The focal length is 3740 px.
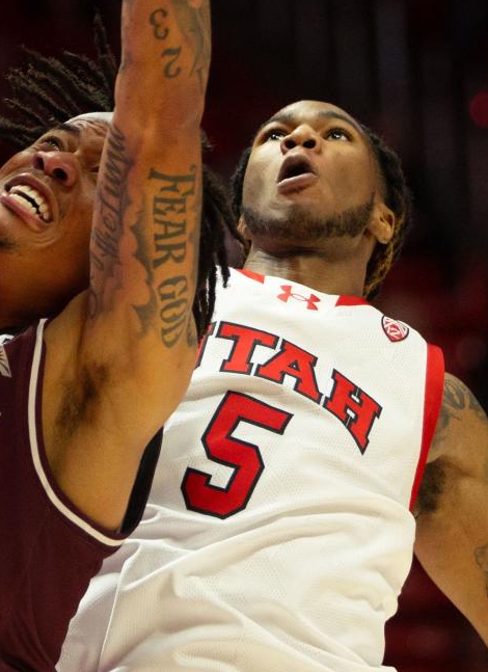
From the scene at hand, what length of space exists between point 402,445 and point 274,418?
29cm

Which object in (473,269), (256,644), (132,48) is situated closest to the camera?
(132,48)

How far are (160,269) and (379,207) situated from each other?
254 centimetres

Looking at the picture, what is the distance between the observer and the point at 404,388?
7.46 meters

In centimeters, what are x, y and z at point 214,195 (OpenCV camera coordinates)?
(-5, -25, 675)

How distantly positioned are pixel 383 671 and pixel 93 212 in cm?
150

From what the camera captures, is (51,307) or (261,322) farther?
(261,322)

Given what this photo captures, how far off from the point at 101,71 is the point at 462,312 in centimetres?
1424

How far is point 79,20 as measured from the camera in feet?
81.0

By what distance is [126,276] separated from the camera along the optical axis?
5.58m

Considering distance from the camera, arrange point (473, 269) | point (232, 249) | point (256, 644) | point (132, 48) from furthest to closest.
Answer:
point (473, 269) > point (232, 249) > point (256, 644) > point (132, 48)

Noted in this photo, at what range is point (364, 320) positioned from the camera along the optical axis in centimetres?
761

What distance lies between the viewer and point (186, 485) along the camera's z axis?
23.1 ft

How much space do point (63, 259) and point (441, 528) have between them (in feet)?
5.88

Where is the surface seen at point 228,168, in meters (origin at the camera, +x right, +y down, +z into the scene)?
(-0.09, -0.99, 22.14)

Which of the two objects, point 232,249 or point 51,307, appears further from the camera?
point 232,249

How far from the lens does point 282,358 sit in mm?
7376

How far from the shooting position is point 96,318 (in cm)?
568

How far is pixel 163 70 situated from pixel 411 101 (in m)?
19.2

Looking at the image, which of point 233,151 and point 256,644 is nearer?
point 256,644

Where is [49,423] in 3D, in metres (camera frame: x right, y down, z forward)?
(-0.30, 0.13, 5.74)

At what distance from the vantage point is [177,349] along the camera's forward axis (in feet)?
18.5

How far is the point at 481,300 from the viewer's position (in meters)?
21.6
